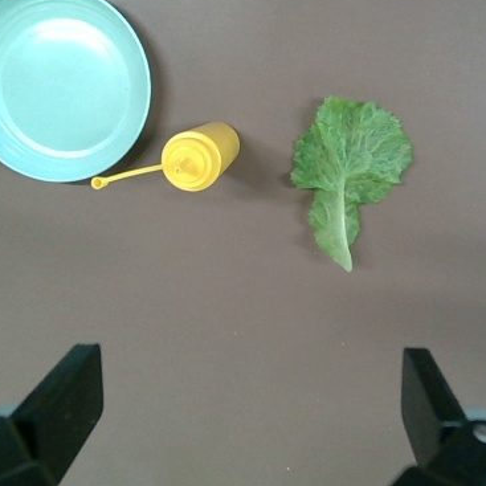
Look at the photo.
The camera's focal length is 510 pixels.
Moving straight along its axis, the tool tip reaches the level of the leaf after 361 mm.
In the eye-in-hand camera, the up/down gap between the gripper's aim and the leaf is 35 mm up.
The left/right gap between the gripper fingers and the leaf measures 78 mm right.
